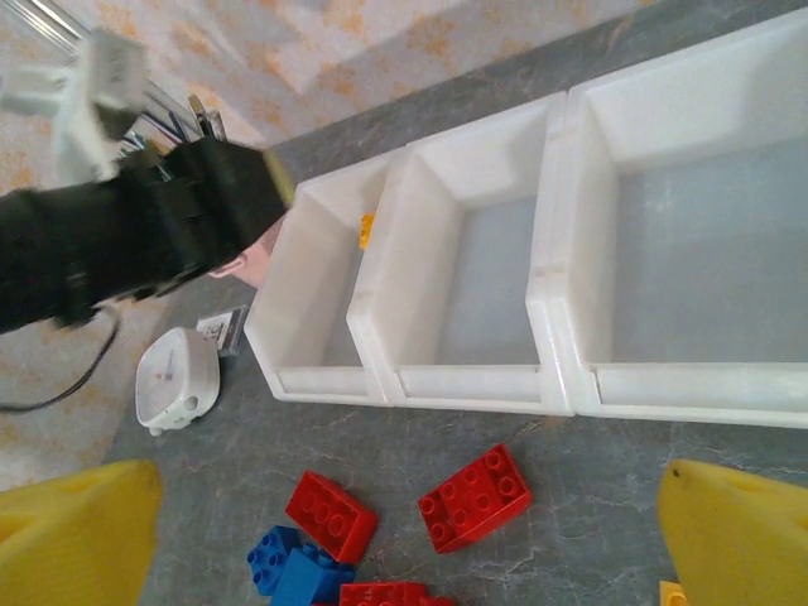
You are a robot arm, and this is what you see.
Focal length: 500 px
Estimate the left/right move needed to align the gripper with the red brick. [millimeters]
That's 35 mm to the right.
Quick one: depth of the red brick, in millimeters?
Roughly 271 mm.
